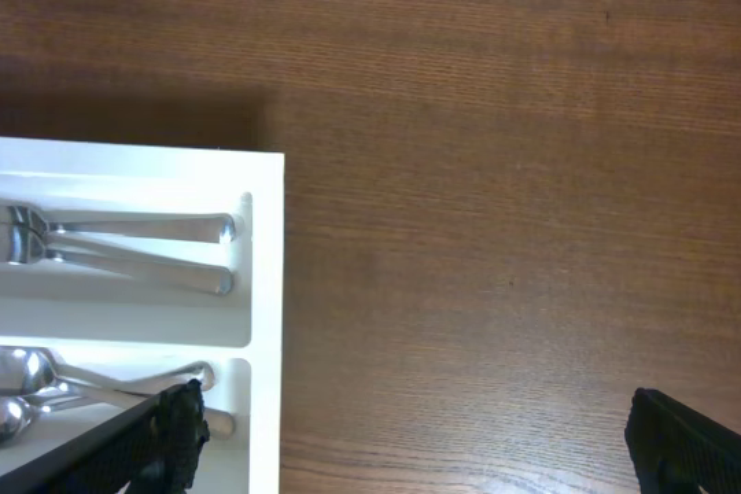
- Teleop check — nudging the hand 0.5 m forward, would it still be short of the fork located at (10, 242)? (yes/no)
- No.
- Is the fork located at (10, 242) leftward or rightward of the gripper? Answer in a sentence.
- The fork located at (10, 242) is positioned to the gripper's left.
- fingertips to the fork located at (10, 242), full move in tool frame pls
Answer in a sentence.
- Measured from the fingertips in gripper coordinates, the fork located at (10, 242) lies 0.272 m left, 0.050 m down and 0.196 m forward.
